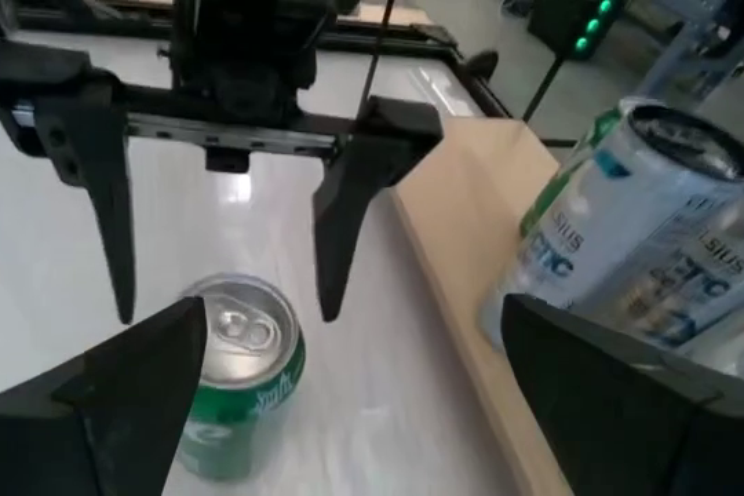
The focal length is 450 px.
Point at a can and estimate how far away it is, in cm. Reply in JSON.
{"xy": [666, 171], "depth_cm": 18.5}
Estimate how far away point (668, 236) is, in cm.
20.0
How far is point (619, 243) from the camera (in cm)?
20.8
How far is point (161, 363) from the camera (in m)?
0.08
